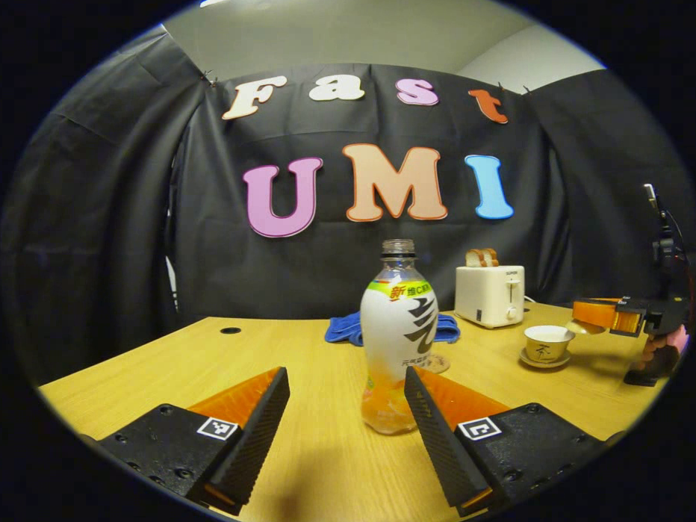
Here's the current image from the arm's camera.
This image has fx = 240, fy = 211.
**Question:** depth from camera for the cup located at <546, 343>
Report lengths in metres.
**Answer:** About 0.244 m

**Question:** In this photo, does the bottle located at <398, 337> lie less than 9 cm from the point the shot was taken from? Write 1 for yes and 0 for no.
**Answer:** 0

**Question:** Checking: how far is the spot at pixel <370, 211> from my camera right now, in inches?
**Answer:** About 32.6 in

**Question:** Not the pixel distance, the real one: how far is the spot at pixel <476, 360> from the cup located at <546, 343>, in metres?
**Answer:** About 0.139 m

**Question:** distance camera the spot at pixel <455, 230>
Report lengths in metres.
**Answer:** About 0.843 m

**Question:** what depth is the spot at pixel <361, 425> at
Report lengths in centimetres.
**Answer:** About 20.3 cm

